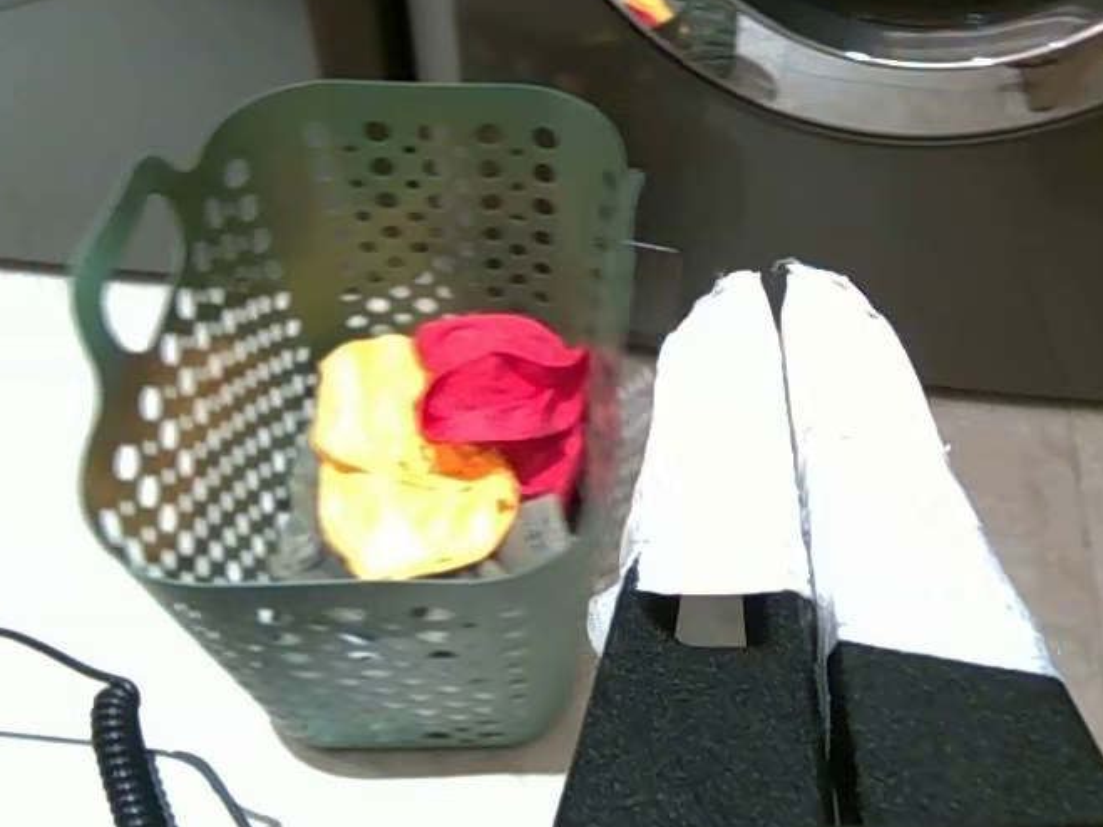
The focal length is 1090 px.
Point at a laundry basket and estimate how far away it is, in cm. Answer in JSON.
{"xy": [389, 206], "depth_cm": 80.2}
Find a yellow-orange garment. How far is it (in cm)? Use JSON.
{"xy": [419, 499], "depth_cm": 73.9}
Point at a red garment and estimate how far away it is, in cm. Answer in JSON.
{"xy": [507, 374], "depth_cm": 75.4}
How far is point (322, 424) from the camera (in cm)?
78.2
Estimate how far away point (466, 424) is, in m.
0.733
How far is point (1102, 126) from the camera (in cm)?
74.4
